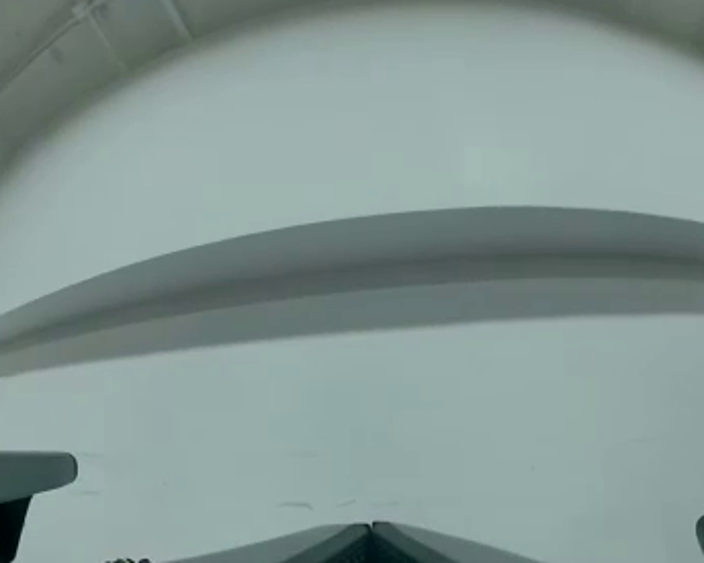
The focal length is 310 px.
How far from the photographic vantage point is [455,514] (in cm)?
40.3

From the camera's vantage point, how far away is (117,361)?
701 mm

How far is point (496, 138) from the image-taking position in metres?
0.62

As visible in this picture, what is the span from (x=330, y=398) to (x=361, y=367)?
0.09 metres

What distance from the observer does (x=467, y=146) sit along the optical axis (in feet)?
2.01

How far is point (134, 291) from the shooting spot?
72.2cm

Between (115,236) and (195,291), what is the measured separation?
24.9 centimetres

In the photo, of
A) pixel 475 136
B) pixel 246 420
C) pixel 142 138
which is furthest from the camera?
pixel 142 138

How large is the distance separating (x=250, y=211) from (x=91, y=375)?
0.65 metres

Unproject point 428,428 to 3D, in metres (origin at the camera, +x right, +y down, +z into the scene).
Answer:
(0.138, 0.258, 0.494)

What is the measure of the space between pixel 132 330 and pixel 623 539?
1.22 metres

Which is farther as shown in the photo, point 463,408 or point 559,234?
point 559,234

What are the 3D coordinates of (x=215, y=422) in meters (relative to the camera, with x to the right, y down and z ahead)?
(-0.290, 0.280, 0.569)

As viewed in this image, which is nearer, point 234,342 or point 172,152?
point 234,342

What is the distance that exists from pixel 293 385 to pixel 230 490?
248 mm

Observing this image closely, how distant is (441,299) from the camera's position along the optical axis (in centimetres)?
62.5

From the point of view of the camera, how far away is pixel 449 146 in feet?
2.04

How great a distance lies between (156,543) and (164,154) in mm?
987

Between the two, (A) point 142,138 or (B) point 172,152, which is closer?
(B) point 172,152

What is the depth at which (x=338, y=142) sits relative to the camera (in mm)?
678

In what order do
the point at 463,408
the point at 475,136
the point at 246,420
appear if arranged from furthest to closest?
the point at 475,136, the point at 246,420, the point at 463,408

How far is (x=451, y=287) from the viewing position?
2.085ft

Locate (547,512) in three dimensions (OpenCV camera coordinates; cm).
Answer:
(34.4, 38.0, 37.2)
